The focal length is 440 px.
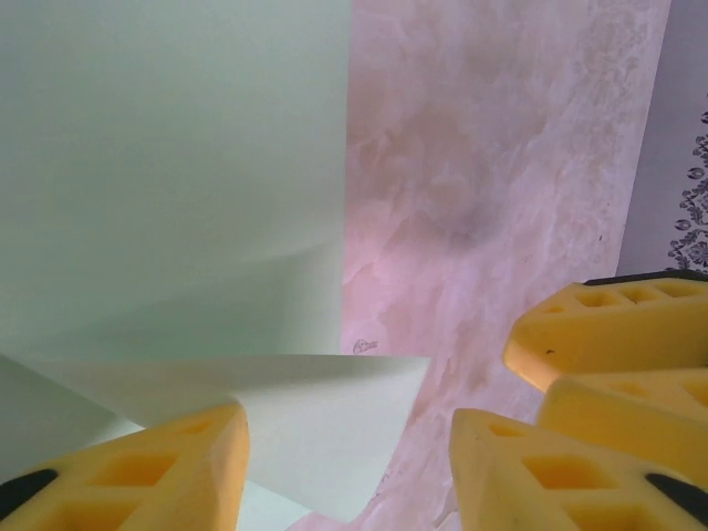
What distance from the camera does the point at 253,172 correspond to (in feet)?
0.352

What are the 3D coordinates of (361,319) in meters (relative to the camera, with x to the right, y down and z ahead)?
(0.005, 0.017, 0.153)

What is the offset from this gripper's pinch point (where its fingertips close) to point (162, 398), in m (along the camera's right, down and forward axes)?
(-0.041, -0.006, 0.001)

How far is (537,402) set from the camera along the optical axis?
35.1 cm

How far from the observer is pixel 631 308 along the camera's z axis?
0.372 feet

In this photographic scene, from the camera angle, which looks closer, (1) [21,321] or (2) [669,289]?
(1) [21,321]

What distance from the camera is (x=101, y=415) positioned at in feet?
0.303

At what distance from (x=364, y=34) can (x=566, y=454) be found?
11.6cm

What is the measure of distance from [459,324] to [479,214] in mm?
54

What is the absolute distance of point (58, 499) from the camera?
5.8 centimetres

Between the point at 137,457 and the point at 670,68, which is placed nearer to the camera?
the point at 137,457

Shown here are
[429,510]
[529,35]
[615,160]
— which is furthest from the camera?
[615,160]

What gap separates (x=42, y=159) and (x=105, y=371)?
1.67 inches

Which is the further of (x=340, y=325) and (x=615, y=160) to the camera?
(x=615, y=160)

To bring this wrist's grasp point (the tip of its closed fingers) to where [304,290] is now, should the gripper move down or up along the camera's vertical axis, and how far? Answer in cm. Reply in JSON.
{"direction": "up", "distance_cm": 2.8}

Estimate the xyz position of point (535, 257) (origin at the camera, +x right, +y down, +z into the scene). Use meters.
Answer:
(0.120, -0.008, 0.276)

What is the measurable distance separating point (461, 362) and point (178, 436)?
0.176 meters

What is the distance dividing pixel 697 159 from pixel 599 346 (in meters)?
0.485

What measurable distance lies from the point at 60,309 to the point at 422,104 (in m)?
0.125

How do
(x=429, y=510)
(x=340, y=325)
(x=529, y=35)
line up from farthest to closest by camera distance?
(x=429, y=510) → (x=529, y=35) → (x=340, y=325)

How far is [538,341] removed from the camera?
114mm

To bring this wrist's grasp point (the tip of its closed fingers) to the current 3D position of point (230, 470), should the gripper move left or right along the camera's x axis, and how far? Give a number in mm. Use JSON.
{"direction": "left", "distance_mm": 23}

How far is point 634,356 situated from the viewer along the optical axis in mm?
112

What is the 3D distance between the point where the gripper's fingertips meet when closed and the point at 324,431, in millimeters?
51

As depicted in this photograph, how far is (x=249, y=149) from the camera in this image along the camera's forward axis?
0.105 meters

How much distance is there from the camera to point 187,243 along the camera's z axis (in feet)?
0.323

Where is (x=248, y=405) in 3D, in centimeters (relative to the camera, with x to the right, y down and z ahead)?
(-2.5, 3.5, 11.2)
